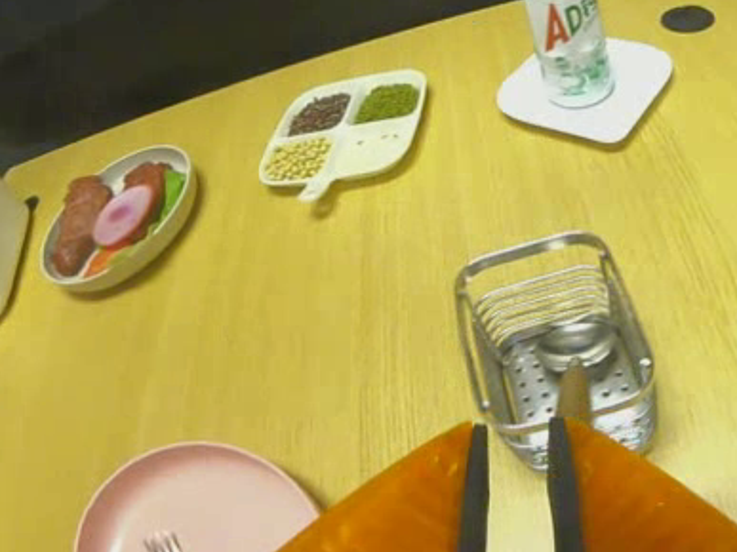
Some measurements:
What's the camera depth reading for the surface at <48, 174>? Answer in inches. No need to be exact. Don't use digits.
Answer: thirty-three inches
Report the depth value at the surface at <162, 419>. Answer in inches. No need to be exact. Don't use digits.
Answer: seventeen inches
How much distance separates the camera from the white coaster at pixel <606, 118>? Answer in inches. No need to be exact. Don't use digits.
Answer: seventeen inches
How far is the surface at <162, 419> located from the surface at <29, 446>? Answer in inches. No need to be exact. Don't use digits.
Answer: six inches
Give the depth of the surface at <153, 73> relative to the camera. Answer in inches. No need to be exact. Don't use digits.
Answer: thirty-two inches
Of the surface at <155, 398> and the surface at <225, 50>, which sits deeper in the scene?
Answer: the surface at <225, 50>
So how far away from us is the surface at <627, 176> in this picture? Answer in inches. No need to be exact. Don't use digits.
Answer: sixteen inches
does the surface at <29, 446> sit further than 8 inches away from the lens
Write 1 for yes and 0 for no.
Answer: 1
